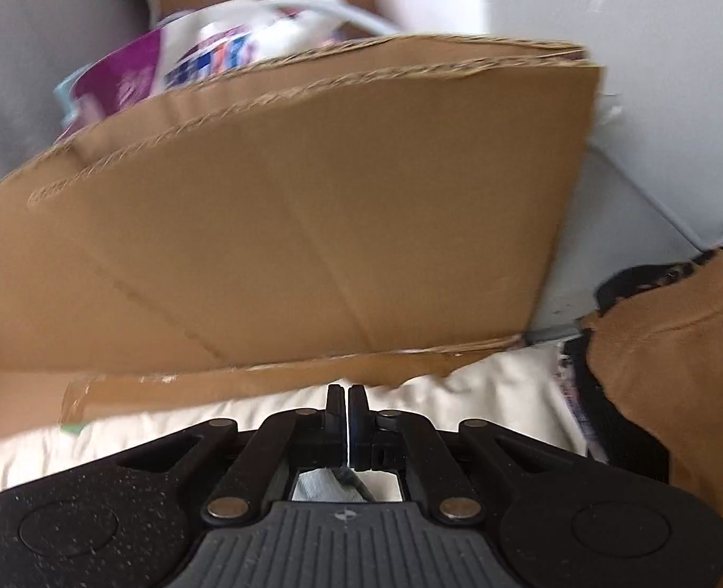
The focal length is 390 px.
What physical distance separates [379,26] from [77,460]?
373mm

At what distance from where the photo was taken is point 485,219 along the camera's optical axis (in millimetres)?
142

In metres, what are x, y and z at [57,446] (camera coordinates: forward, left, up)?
(0.261, 0.274, -0.137)

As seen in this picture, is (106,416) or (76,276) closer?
(76,276)

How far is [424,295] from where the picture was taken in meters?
0.189

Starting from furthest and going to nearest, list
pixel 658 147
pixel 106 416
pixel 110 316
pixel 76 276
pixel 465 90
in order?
pixel 106 416 → pixel 110 316 → pixel 76 276 → pixel 658 147 → pixel 465 90

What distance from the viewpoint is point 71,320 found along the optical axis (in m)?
0.244

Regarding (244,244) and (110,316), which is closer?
(244,244)

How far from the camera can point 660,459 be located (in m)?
0.096

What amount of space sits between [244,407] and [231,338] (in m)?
0.054

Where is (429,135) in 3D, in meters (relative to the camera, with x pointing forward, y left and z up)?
(0.110, -0.020, 0.047)

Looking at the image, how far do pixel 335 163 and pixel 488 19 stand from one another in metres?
0.079

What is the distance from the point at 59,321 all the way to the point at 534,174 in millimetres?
330

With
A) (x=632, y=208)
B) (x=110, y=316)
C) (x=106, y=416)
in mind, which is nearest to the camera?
(x=632, y=208)

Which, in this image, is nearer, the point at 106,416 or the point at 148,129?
the point at 148,129

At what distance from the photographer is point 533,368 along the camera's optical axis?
22.3cm

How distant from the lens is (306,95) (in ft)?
0.326

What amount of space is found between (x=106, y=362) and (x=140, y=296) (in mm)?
150

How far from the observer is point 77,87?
6.53 inches

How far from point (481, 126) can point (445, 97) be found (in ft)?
0.049

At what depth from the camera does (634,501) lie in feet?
0.167

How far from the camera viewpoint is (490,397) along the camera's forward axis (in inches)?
8.56

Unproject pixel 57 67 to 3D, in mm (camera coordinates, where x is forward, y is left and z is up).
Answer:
(227, 262, 201)
